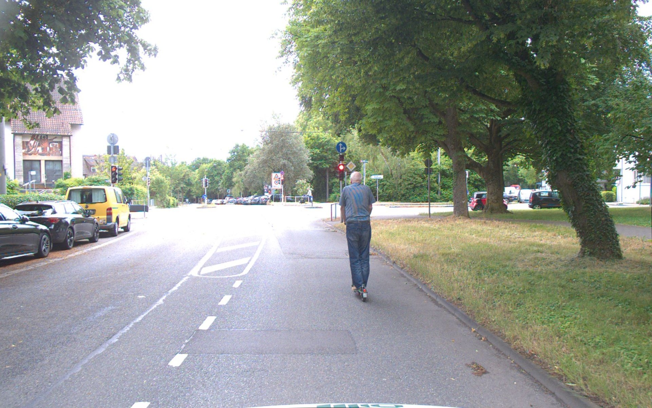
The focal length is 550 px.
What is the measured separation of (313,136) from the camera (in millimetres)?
79813

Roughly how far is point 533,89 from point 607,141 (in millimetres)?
3414

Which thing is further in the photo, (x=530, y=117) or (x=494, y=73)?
(x=494, y=73)

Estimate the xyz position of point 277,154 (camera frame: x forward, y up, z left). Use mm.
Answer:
(74158, 5896, 7209)

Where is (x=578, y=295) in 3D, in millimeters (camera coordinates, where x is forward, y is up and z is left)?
(7077, -1166, -3192)

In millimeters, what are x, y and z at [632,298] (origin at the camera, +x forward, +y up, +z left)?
(6676, -1132, -3666)

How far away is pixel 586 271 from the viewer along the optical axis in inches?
337

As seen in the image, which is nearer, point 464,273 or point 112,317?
point 112,317

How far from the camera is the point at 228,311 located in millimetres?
7419

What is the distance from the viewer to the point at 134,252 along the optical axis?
15.5m

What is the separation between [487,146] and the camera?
101 ft

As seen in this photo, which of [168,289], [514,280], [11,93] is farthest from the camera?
[11,93]

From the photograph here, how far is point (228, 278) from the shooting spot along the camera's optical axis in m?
10.3

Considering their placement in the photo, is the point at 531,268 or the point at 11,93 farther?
the point at 11,93

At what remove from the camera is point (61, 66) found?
13.2 meters

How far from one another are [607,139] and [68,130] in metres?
61.4

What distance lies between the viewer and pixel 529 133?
33.9 feet

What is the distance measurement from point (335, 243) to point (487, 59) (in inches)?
398

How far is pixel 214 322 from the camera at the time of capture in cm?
677

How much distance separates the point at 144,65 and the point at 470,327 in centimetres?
1106

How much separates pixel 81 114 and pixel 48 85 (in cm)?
5339

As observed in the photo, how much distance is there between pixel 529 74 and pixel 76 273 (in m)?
9.54

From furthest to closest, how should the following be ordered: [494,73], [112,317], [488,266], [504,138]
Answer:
[504,138], [494,73], [488,266], [112,317]
